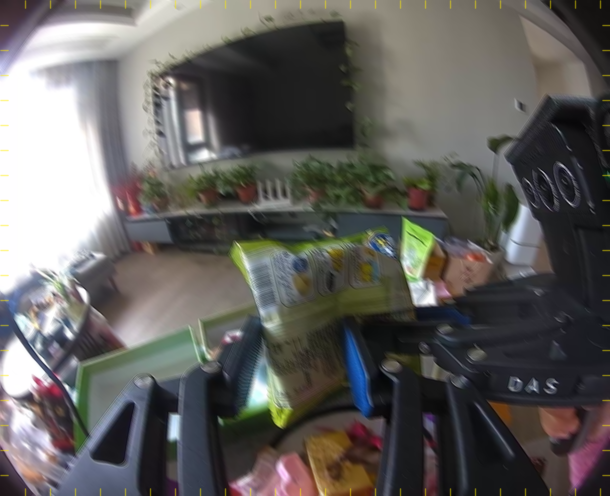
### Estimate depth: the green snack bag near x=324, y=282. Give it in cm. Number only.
11.2

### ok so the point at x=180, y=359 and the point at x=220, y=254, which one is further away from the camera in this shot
point at x=220, y=254

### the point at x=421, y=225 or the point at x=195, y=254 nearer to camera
point at x=421, y=225

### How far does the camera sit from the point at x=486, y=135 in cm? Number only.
105.0

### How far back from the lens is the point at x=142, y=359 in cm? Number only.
33.2

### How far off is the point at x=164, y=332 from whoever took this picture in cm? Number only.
114.1

